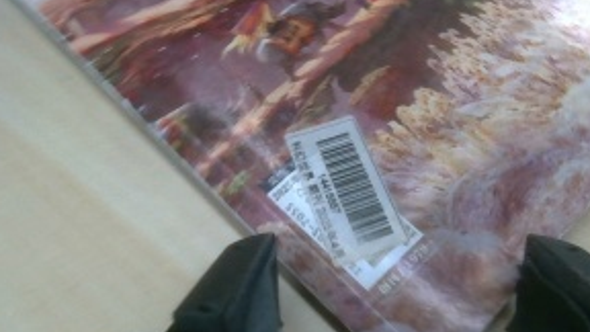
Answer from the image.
(1) Set the gripper width for the barcode label: how wide is it in centimetres? Tell me briefly.
Solution: Maybe 1.9 cm.
(2) Let me know the depth of the magazine. Answer in centimetres. Tell me briefly.
Solution: Looks like 12.4 cm.
